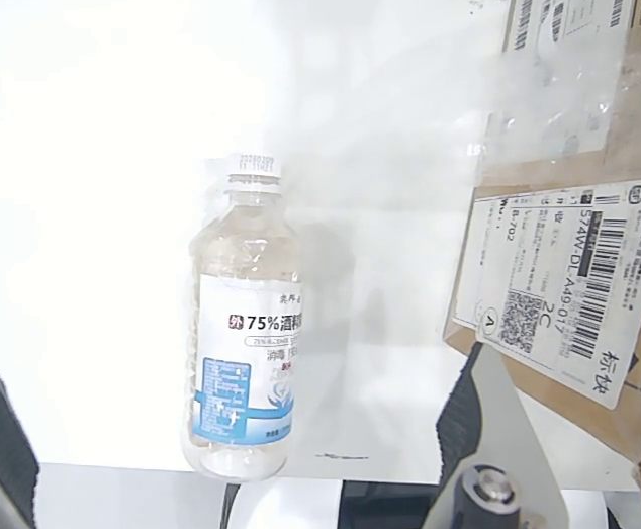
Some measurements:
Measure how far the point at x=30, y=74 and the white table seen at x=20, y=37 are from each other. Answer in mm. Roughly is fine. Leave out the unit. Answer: 20
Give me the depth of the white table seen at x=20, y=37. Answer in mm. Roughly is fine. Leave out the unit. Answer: 262
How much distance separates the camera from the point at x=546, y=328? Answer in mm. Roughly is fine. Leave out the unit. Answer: 229
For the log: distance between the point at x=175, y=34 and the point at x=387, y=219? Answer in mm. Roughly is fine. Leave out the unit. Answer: 166
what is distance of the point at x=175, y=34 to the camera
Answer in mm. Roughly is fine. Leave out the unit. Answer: 281
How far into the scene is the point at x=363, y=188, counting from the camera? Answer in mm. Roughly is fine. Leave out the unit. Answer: 312
